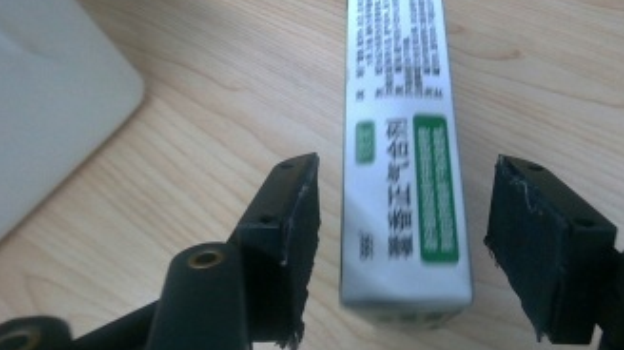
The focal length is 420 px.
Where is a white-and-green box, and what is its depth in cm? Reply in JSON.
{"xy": [406, 276], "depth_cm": 8.7}
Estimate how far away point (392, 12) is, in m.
0.115
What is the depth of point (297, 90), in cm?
22.0
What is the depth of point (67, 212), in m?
0.200
